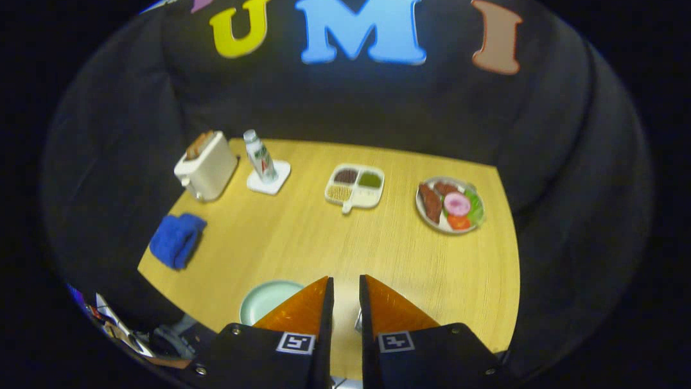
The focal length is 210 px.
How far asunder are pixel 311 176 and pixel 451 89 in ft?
1.677

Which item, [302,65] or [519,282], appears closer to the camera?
[519,282]

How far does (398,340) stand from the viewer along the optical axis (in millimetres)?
61

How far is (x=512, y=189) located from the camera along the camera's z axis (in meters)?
0.608

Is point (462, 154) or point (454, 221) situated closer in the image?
point (454, 221)

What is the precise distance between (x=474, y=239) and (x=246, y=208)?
65.4cm

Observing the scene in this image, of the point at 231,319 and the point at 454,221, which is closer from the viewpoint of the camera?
the point at 231,319

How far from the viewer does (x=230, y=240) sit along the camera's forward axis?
1.703 ft

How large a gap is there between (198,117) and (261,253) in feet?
2.776

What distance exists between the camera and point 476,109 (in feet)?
1.509

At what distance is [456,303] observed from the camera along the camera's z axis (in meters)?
0.356

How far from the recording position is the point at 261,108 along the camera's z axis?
678mm

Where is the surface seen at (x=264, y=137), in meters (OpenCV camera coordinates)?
(-0.341, -0.280, 0.816)

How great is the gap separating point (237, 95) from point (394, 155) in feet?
2.086

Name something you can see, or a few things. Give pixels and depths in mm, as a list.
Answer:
- small bottle [259,155]: 561 mm
- wooden table [318,242]: 504 mm
- pale green plate [264,300]: 390 mm
- white toaster [206,165]: 556 mm
- blue cloth [177,240]: 431 mm
- divided dish [355,187]: 601 mm

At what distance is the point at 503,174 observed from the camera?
592 mm

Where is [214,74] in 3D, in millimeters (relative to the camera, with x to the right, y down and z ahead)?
(-497, -526, 552)

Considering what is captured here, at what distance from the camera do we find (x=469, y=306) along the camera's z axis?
0.344 meters
